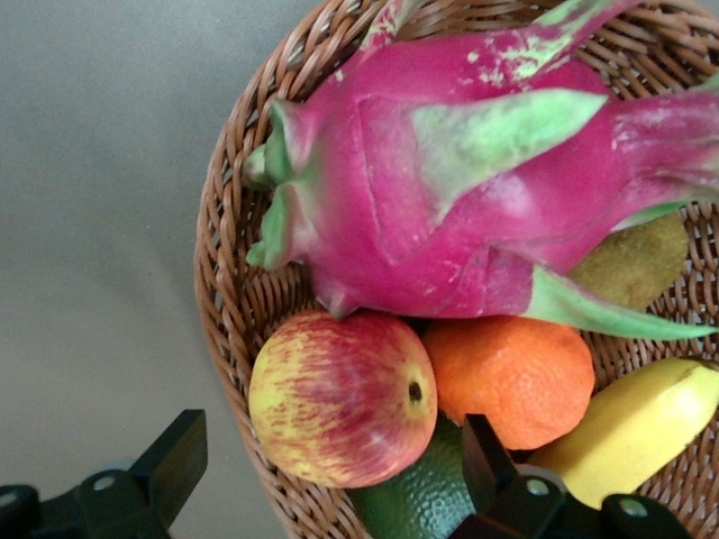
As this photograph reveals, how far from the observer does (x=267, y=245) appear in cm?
13.1

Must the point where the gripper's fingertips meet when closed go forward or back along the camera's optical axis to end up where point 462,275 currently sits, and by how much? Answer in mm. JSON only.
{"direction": "back", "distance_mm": 40}

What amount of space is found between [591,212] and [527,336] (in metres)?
0.058

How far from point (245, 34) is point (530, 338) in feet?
0.623

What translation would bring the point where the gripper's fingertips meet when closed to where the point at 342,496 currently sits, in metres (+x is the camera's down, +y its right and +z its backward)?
(0.048, 0.000, -0.050)

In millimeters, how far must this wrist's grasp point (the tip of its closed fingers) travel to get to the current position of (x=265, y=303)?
61

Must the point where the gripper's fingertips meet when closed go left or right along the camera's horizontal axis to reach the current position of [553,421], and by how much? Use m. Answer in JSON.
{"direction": "right", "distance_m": 0.085}

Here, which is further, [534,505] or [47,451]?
[47,451]

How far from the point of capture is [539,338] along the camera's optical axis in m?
0.166

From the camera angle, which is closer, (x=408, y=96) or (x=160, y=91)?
(x=408, y=96)

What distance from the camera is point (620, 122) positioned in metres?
0.124

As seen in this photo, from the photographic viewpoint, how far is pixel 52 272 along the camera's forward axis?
22.5 centimetres

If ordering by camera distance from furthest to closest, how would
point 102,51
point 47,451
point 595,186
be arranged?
1. point 47,451
2. point 102,51
3. point 595,186

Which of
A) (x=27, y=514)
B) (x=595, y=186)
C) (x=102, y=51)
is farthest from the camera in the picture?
(x=102, y=51)

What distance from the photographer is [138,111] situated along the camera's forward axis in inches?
8.36

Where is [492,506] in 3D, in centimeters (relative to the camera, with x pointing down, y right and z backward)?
(5.2, 2.9, -9.6)

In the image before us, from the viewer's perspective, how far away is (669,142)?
4.85 inches

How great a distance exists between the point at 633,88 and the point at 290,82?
142mm

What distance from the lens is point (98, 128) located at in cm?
21.3

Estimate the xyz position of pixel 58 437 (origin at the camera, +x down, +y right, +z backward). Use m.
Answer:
(0.091, -0.170, -0.242)

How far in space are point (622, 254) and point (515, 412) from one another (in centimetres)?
8.0

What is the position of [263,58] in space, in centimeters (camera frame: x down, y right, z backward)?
(-10.5, -4.8, -21.0)

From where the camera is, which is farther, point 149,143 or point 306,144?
point 149,143

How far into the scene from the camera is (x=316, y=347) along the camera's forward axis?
15.2 centimetres

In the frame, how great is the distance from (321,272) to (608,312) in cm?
8.5

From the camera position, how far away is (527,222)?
11.9 cm

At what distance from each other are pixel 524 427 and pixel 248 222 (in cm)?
13.4
